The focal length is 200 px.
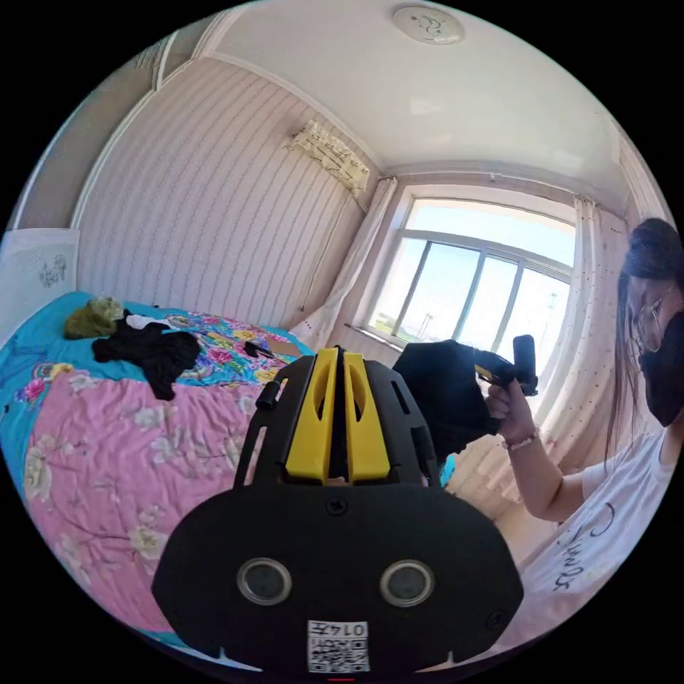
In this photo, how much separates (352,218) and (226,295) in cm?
188.8

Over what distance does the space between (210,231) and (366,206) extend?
2.091 m

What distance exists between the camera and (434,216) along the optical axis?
7.054 ft

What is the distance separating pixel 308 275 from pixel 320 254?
12.10 inches

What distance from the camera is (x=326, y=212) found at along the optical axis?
2.127m

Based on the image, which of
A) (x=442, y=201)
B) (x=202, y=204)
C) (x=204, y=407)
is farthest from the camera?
(x=442, y=201)

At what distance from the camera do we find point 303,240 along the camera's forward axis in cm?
211.0

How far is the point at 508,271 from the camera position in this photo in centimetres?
149.6

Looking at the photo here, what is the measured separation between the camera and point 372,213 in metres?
2.369

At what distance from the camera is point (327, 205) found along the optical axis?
209.0 cm

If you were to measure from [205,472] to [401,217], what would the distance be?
3190 millimetres

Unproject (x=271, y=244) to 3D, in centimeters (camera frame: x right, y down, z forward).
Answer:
(-78.1, -111.5, 188.1)

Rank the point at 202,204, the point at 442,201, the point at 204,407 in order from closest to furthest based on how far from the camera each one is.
the point at 204,407, the point at 202,204, the point at 442,201

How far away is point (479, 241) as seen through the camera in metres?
1.676

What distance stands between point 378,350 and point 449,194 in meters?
2.234

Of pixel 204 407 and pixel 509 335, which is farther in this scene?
pixel 509 335

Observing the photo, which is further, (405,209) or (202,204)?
(405,209)

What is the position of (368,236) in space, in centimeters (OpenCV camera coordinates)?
(31.1, -144.6, 234.8)

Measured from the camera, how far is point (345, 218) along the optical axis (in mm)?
2332

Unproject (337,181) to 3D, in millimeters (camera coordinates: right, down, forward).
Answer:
(-91, -2105, 2001)

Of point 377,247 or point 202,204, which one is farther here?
point 377,247

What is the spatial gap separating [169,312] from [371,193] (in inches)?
115.81

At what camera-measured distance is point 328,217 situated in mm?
2177
